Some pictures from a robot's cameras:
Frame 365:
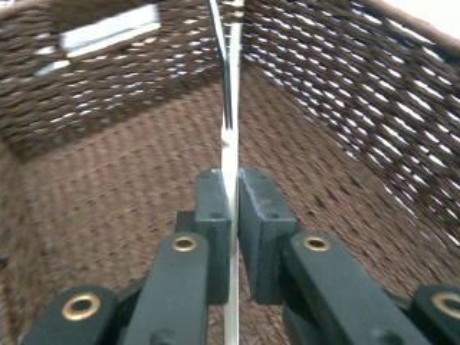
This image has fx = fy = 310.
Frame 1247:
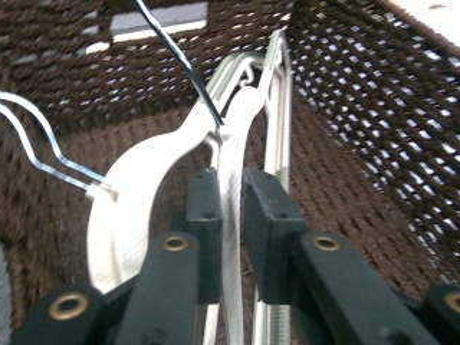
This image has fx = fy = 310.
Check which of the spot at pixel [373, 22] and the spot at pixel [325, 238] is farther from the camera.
The spot at pixel [373, 22]
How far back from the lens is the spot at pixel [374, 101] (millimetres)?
248 millimeters
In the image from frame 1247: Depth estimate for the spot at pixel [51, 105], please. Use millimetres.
248 millimeters
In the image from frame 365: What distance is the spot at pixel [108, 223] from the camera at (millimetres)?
232 millimeters
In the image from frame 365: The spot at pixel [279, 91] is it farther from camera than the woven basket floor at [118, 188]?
Yes
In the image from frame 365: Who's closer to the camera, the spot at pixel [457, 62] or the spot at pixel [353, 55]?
The spot at pixel [457, 62]
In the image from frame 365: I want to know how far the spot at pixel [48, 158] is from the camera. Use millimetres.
264 millimeters
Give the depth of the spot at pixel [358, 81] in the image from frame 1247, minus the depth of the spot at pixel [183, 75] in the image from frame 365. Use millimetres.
-53 millimeters
